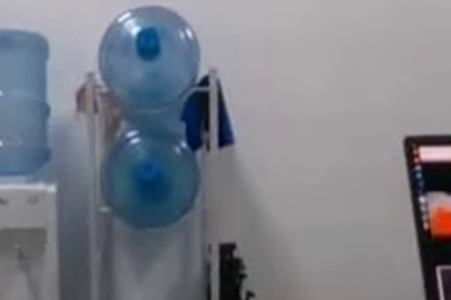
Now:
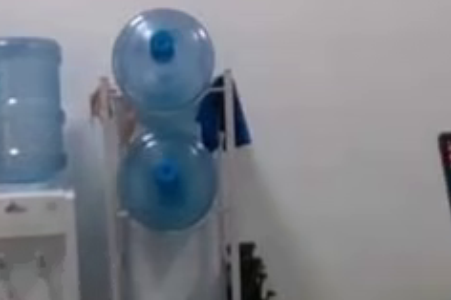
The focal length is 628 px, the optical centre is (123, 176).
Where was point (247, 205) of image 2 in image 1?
[229, 205]
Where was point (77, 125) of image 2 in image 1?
[61, 119]
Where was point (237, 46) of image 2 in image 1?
[225, 49]
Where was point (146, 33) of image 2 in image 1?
[133, 30]
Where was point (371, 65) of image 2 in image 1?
[357, 71]
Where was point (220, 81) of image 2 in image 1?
[206, 80]
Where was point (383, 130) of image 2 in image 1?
[367, 136]
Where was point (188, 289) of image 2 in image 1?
[168, 287]
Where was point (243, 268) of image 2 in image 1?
[223, 268]
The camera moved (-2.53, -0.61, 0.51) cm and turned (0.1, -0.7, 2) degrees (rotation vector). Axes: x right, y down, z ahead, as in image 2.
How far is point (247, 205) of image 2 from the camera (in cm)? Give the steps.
Match in image 1: (229, 205)
Lens distortion: small
With the camera's turn undone = (229, 205) rotated by (-0.1, 0.7, -2) degrees = (238, 202)
Disparity in x = 238 - 247 = -9 px, too small to triangulate
Estimated depth ~ 206.7 cm
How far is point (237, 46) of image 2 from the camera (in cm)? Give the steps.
Match in image 1: (225, 49)
Lens distortion: small
With the camera's turn undone = (225, 49) rotated by (-0.1, 0.7, -2) degrees = (228, 46)
Disparity in x = 228 - 237 = -9 px, too small to triangulate
Estimated depth ~ 202.4 cm
